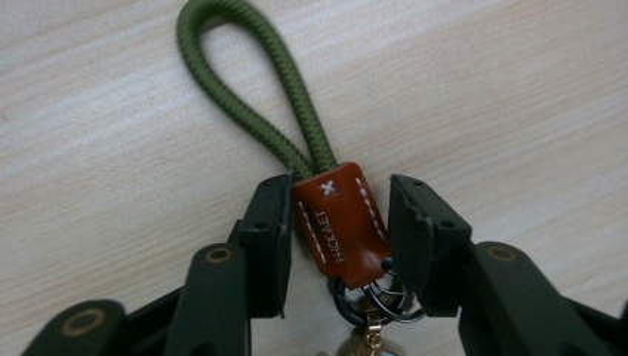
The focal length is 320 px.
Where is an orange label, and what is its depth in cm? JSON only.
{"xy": [338, 215], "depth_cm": 9.1}
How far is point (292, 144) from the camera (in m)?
0.11
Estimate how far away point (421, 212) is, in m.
0.08
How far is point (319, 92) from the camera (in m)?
0.11
